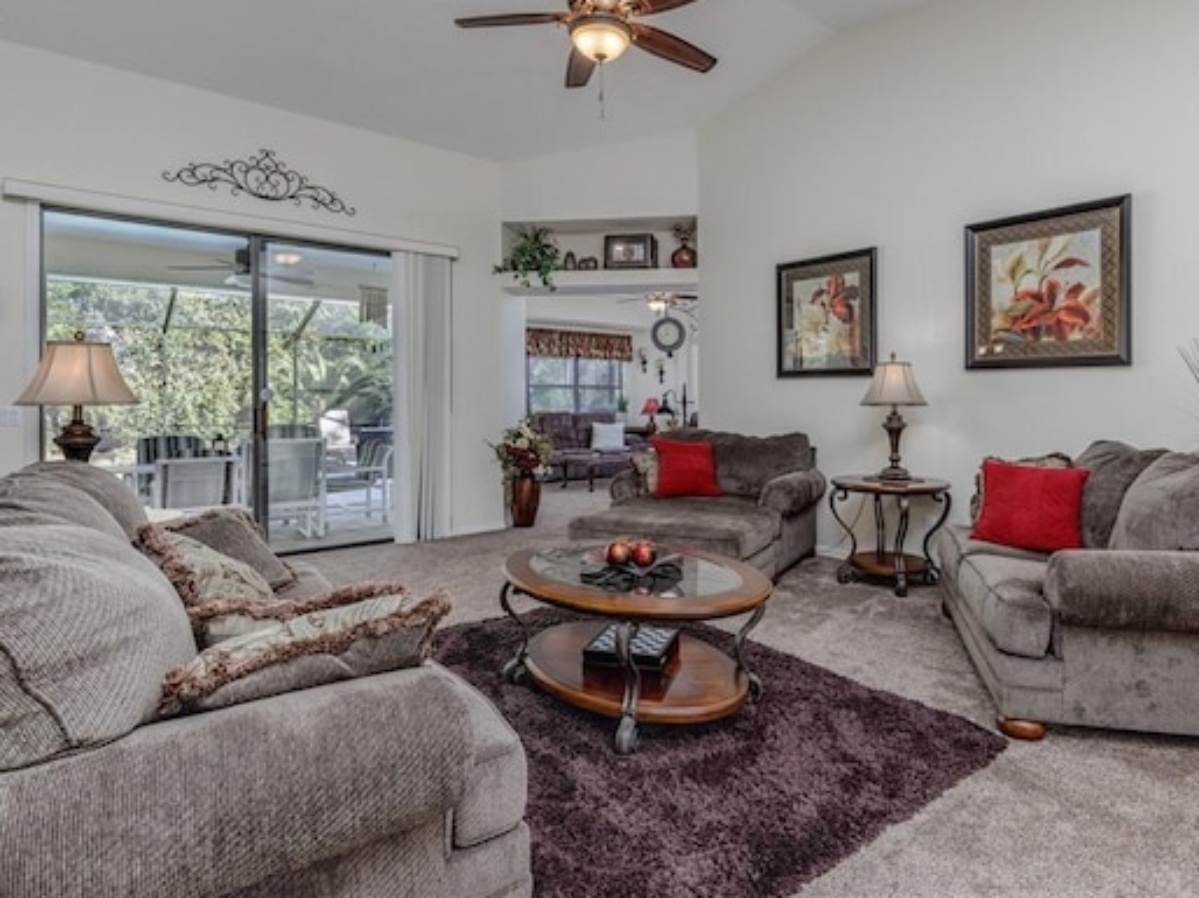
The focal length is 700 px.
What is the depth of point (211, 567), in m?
1.716
